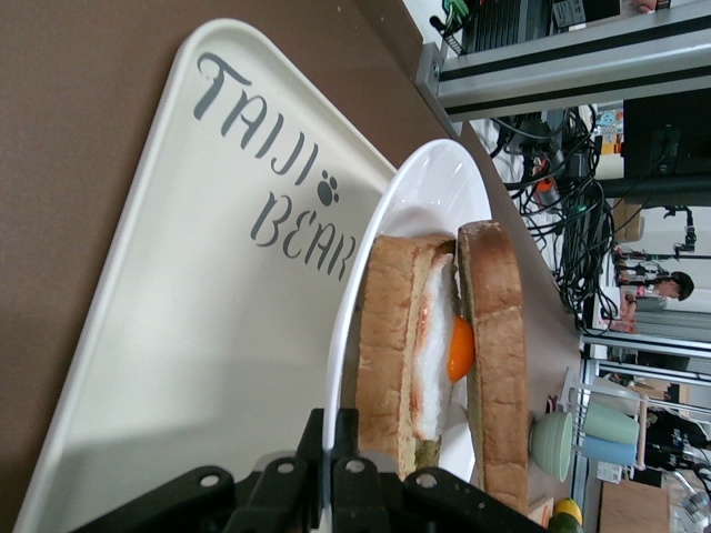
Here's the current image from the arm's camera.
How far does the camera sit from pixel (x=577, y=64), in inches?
~10.8 in
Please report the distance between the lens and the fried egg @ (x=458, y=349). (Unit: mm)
~190 mm
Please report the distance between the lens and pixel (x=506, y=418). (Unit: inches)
~6.6 in
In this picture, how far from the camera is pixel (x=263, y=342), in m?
~0.206 m
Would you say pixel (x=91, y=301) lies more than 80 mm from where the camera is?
yes
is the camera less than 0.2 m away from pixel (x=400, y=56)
no
